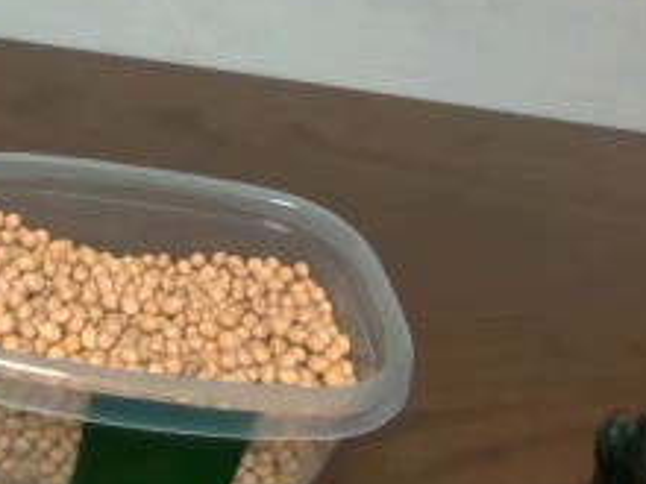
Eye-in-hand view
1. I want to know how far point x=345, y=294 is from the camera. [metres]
0.335m
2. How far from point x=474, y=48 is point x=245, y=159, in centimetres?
21.6cm
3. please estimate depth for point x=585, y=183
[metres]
0.634m
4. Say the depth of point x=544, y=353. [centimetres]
45.9cm
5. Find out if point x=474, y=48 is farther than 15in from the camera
yes
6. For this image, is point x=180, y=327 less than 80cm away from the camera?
yes
